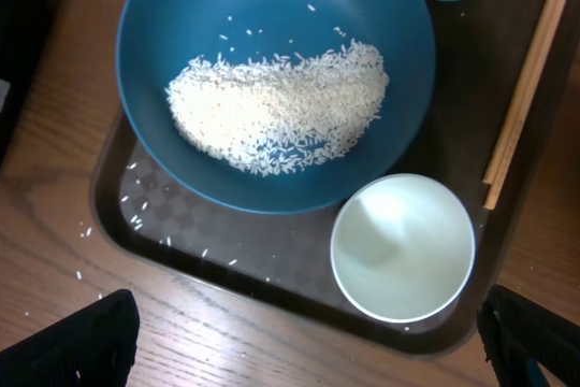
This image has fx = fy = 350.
(1) Taking the white cup as the fixed target, in which direction, right or left, must the shallow black rectangular tray near (276, 243) travel within the frame?
Solution: right
(2) Is advancing the gripper 90 mm too little to take its fingertips up to the shallow black rectangular tray near (276, 243)? (Y/N)
Solution: Y
(3) Would 100 mm of travel straight ahead put the fingertips further forward than the white cup? (Y/N)
Solution: N
